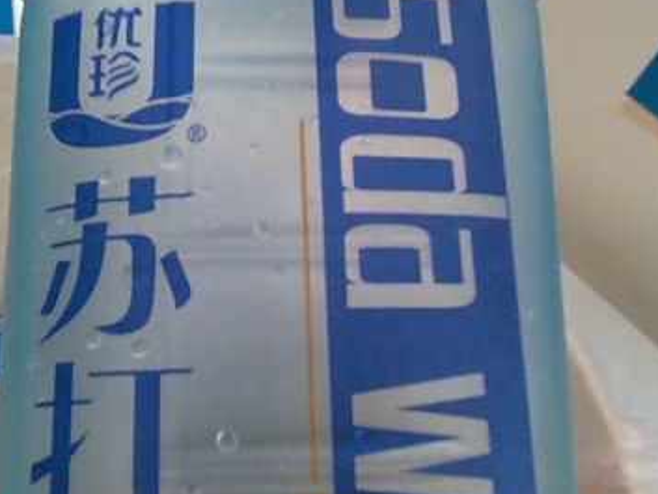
<question>Out of the point at (621, 114) and the point at (392, 164), which is closer in?</question>
<answer>the point at (392, 164)</answer>
<question>Taking 100 mm as the threshold, is the point at (34, 446) beyond it from the camera? (yes/no)</question>
<answer>no</answer>
<question>How far into the scene is the point at (68, 176), counting from the camera?</question>
<answer>~64 mm</answer>
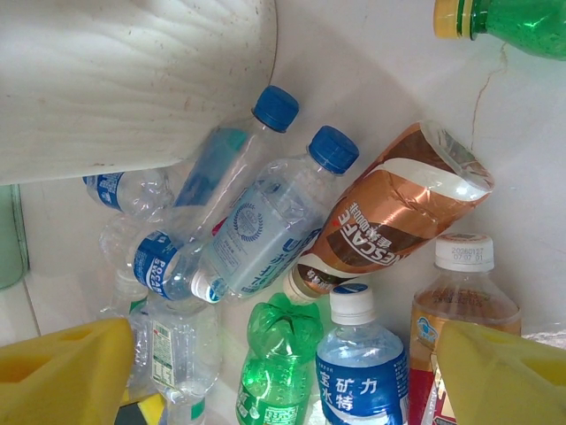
<question>Out of the point at (357, 290) and the point at (435, 305), which is closer in?</question>
<answer>the point at (435, 305)</answer>
<question>Taking 100 mm as the threshold, is the point at (377, 304) beyond it from the camera? (yes/no)</question>
<answer>yes</answer>
<question>How far into the scene is the point at (367, 76), counting from the camera?</question>
<answer>~248 mm</answer>
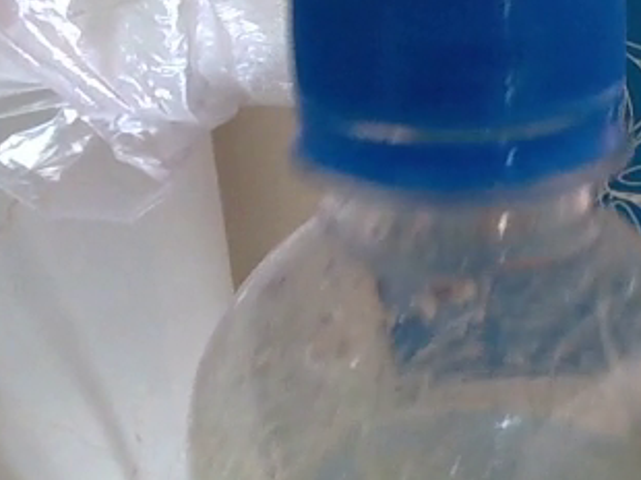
<question>Out of the point at (182, 373) and the point at (17, 100), which is closer in?</question>
<answer>the point at (17, 100)</answer>
<question>Taking 230 mm as the threshold, is the point at (58, 462) beyond it from the camera? (yes/no)</question>
<answer>yes</answer>
<question>How far into the scene is the point at (172, 34), counting from the camera?</question>
<answer>~161 mm</answer>
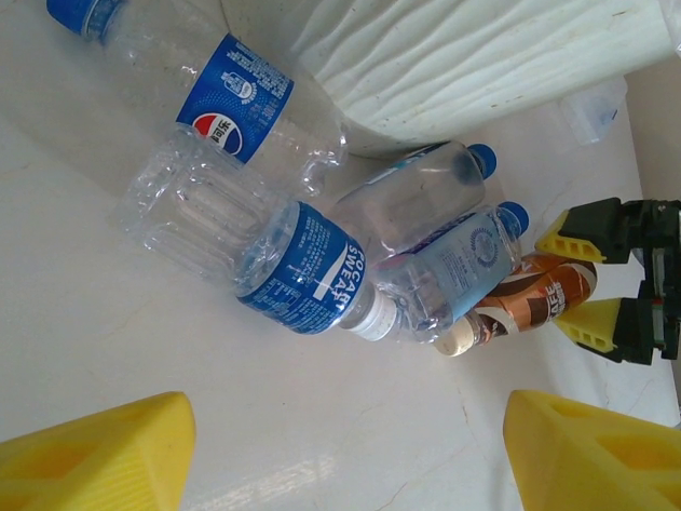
<question>Out of the point at (59, 238) and the point at (491, 203), which is closer in?</question>
<answer>the point at (59, 238)</answer>
<question>Taking 200 mm as the threshold, is the point at (329, 472) beyond it from the camera? (yes/no)</question>
<answer>yes</answer>
<question>How far into the scene is the point at (290, 495), counting from the camera?</question>
<answer>~254 mm</answer>
